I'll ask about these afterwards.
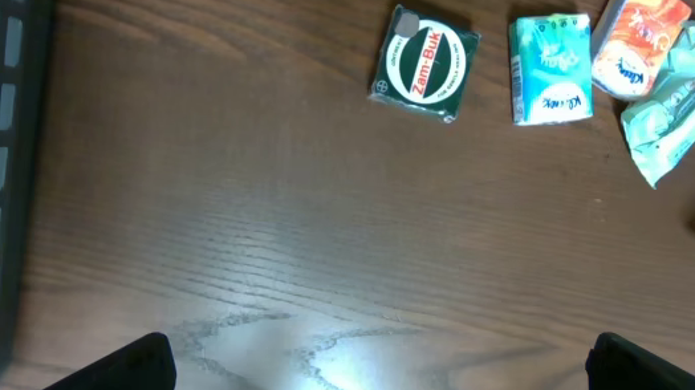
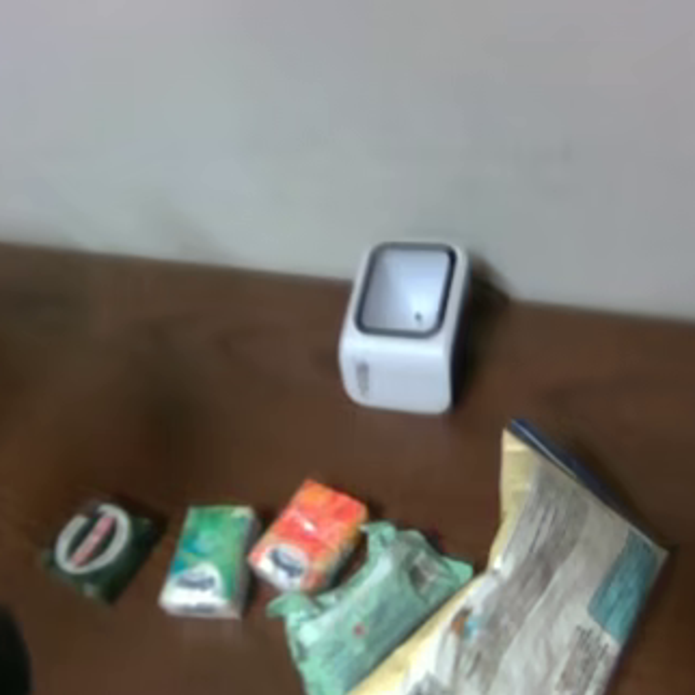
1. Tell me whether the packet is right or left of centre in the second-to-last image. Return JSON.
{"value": "right"}
